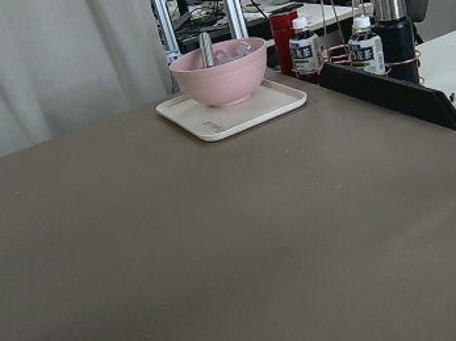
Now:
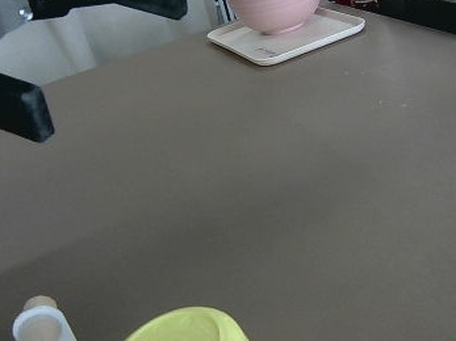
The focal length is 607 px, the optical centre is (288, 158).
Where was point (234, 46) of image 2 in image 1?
[182, 120]
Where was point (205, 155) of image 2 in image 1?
[148, 240]
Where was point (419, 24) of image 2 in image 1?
[358, 98]
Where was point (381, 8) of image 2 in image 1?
[323, 81]
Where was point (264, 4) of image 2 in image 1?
[211, 80]
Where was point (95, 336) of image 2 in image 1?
out of view
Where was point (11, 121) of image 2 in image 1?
moved
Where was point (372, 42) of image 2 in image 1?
[313, 116]
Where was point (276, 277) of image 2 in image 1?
out of view
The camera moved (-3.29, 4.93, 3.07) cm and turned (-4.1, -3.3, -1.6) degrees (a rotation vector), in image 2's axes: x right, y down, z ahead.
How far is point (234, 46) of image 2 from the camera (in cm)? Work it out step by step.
Same point in image 1: (182, 120)
Lens distortion: small
Without the rotation = (182, 120) rotated by (4.1, 3.3, 1.6) degrees = (219, 74)
Parallax in y = 74 - 46 = 28 px
Pixels from centre = 74 - 158 = -84 px
Depth = (focal length * move down - pixels from centre * move ahead) / parallax = (607 * 4.93 - (-84) * 3.07) / 28 = (2992.51 - (-257.88)) / 28 = 3250.39 / 28 = 116.1 cm
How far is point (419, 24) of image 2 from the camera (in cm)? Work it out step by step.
Same point in image 1: (358, 98)
Lens distortion: small
Without the rotation = (358, 98) rotated by (4.1, 3.3, 1.6) degrees = (397, 56)
Parallax in y = 56 - 24 = 32 px
Pixels from centre = 56 - 158 = -102 px
Depth = (focal length * move down - pixels from centre * move ahead) / parallax = (607 * 4.93 - (-102) * 3.07) / 32 = (2992.51 - (-313.14)) / 32 = 3305.65 / 32 = 103.3 cm
